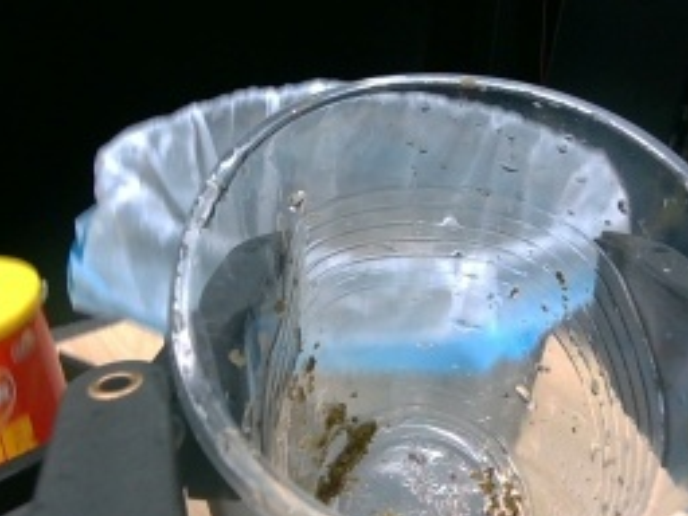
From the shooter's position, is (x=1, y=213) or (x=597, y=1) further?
(x=597, y=1)

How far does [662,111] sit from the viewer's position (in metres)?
1.485

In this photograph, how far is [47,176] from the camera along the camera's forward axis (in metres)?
1.068

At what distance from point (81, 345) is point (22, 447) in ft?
1.001

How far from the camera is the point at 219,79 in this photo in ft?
3.998

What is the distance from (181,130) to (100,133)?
34.30 inches

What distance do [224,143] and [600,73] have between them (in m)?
1.431

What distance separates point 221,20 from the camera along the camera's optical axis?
3.850 ft

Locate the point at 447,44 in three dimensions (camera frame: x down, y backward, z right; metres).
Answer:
(-0.599, -1.594, 0.291)

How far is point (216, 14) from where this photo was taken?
45.68 inches

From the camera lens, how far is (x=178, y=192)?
31.3cm

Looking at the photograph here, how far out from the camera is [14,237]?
1.071 m

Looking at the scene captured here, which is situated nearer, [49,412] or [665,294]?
[665,294]

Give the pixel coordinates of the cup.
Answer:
(471, 315)

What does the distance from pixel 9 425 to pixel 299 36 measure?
45.93 inches

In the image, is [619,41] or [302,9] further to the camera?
[619,41]

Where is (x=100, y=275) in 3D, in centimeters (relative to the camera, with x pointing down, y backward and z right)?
(0.7, -23.7, -9.4)

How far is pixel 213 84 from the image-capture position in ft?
3.984
